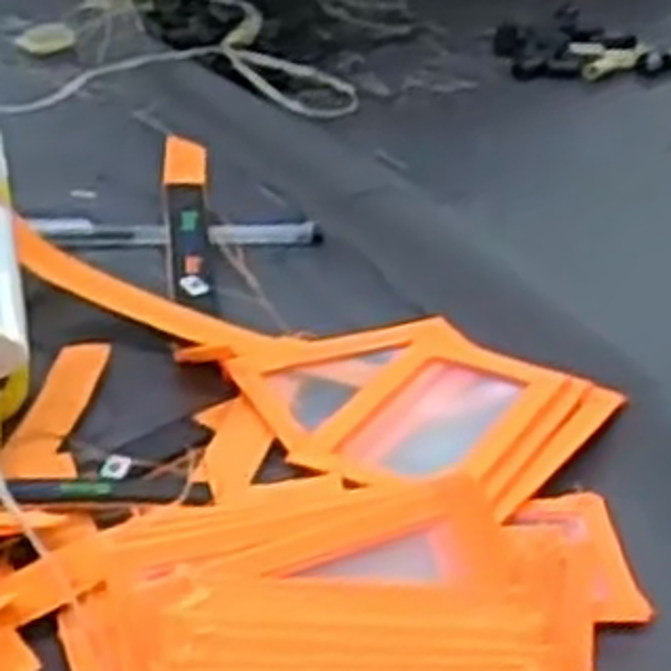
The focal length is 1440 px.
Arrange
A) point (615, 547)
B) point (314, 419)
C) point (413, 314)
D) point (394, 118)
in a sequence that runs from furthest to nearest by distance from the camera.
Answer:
point (394, 118), point (413, 314), point (314, 419), point (615, 547)

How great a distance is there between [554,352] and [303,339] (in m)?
0.099

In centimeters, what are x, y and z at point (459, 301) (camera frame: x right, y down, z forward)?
(5.3, -1.4, 62.6)

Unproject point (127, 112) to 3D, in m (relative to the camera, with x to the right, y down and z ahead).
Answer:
(-0.110, -0.118, 0.760)

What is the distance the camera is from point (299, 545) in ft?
1.351

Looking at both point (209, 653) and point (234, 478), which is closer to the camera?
point (209, 653)

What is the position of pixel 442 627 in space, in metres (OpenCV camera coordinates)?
(0.029, 0.080, 0.394)

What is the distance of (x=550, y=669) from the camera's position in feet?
1.252

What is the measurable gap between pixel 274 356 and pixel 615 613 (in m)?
0.174

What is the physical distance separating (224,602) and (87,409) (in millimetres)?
162

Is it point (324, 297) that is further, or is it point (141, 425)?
point (324, 297)

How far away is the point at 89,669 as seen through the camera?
40.5cm

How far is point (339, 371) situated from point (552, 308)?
0.372 ft

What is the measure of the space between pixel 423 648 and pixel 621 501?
0.144 metres

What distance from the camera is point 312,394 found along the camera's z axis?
1.788 feet

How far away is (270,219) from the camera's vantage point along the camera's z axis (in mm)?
680

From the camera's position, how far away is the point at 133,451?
1.679 ft

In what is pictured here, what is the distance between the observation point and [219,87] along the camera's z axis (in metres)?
0.778

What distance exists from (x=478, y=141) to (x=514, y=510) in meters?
0.329

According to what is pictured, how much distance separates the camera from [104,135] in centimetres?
73.7

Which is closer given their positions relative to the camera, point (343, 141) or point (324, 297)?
point (324, 297)

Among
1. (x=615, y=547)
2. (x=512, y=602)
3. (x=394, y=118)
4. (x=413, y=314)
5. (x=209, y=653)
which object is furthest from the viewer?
(x=394, y=118)

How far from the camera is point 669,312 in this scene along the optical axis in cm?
63.3
